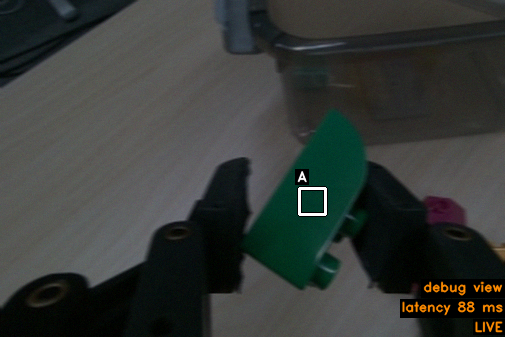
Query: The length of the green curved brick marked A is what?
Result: 4.7 cm
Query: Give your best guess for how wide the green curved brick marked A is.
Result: 2.7 cm
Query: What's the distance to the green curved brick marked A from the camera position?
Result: 8.8 cm
